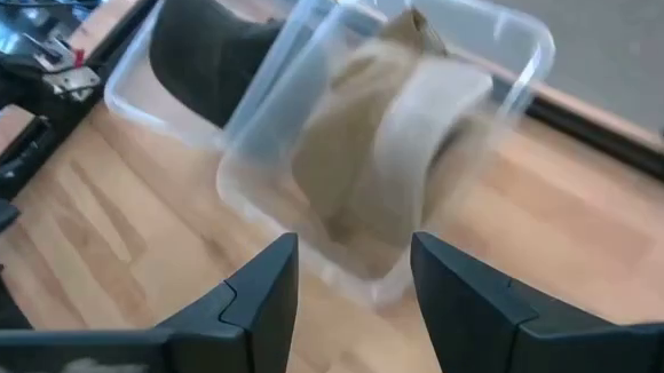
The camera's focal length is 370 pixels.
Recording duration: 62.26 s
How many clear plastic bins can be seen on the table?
There are two clear plastic bins.
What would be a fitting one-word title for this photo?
Sorting
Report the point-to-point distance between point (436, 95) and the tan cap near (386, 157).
5.6 centimetres.
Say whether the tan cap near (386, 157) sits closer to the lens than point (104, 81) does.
Yes.
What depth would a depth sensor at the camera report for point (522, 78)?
27.3 centimetres.
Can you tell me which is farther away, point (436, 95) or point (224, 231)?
Point (224, 231).
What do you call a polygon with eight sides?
An octagon
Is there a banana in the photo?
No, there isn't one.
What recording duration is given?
The recording duration given is 62.26 s.
